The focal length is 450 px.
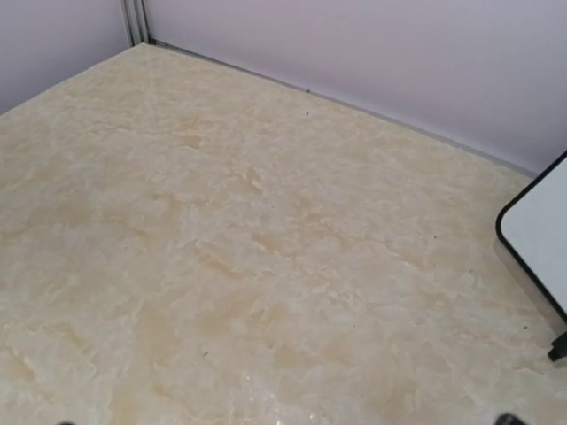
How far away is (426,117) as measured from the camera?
60.6 cm

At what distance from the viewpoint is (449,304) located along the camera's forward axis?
0.391 metres

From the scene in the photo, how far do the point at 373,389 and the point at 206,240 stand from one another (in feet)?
0.713

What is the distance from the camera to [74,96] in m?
0.684

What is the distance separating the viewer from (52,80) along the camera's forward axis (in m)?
0.752

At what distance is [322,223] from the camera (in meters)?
0.467

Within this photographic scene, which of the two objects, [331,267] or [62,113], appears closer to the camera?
[331,267]

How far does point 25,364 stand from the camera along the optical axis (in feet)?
1.147

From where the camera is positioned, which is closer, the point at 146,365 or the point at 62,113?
the point at 146,365

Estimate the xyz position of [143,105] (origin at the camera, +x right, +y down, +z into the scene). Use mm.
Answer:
(-203, -160, 651)

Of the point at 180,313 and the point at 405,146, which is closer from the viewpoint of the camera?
the point at 180,313

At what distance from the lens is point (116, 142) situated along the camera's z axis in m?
0.583

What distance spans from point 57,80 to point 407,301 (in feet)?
2.346

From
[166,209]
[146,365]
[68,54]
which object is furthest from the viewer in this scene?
[68,54]

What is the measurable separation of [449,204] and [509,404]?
0.231 metres

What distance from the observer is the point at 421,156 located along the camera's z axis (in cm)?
54.9

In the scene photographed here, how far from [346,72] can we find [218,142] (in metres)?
0.221

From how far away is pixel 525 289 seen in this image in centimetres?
39.7

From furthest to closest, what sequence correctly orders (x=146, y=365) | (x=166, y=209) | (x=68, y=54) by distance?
1. (x=68, y=54)
2. (x=166, y=209)
3. (x=146, y=365)

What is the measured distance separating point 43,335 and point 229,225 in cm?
21.1

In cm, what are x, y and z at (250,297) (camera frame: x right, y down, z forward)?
(-2.6, 7.6, 40.1)

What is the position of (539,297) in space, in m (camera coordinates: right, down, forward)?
(0.249, 0.080, 0.391)

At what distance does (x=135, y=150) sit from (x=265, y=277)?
0.880 ft
